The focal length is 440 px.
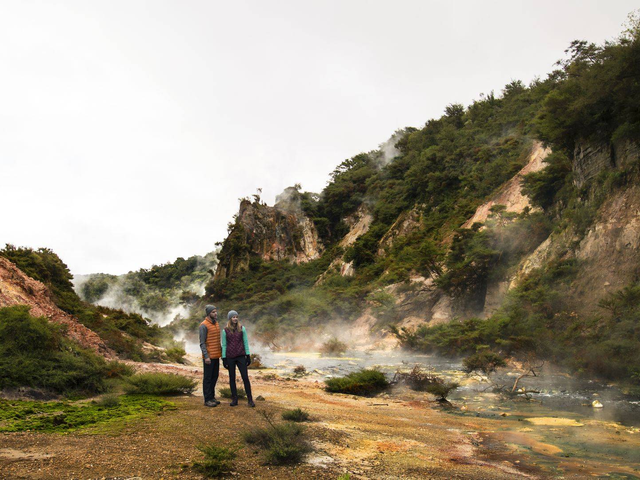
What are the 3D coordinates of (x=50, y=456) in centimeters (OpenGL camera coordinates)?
(-272, -219, -436)

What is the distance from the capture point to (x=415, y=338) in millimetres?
24080

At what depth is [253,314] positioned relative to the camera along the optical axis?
44531 millimetres

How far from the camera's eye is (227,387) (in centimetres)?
1081

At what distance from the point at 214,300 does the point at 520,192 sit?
1515 inches

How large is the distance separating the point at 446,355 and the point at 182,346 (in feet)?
51.0

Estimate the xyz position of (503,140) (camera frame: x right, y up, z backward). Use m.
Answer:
(15.47, 8.45, -38.47)

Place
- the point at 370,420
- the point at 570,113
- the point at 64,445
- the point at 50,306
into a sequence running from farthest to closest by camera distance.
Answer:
the point at 570,113, the point at 50,306, the point at 370,420, the point at 64,445

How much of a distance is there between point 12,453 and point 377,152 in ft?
210

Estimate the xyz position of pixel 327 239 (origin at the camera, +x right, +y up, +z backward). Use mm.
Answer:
(916, 33, -59088)

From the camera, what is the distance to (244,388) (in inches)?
344

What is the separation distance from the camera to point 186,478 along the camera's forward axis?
4118 millimetres

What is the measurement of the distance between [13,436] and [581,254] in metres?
20.1

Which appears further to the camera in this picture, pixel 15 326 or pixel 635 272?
pixel 635 272

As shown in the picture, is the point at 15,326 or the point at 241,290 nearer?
the point at 15,326

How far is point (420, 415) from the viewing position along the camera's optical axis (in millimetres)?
9049

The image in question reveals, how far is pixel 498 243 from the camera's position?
86.9 feet

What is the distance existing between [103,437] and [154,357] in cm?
1321

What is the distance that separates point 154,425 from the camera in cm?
601

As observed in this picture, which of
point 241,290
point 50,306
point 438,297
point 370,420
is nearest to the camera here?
point 370,420

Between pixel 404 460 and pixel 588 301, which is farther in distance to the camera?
pixel 588 301

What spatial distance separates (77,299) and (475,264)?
2161cm

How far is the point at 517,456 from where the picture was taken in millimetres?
6200
